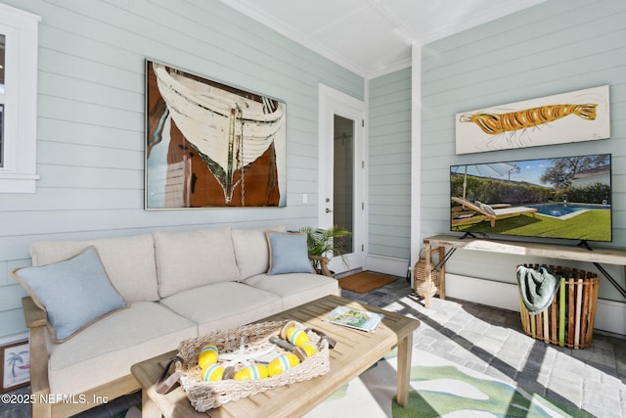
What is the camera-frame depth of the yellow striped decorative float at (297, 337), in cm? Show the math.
Edge pixels: (286, 337), (309, 337)
Real size across the view ~ 10.5 cm
Size in the image = 309 - 286 = 23 px
Focal length ~ 310 px
Depth = focal length * real size / size in the image = 310 * 10.5 / 23 = 141.5 cm
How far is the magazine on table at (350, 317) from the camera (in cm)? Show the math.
Edge pixels: (329, 312), (379, 324)
Real size across the view ~ 29.6 cm
Size in the image = sqrt((379 - 329)**2 + (324 - 312)**2) = 51 px
Depth = focal length * real size / size in the image = 310 * 29.6 / 51 = 179.9 cm
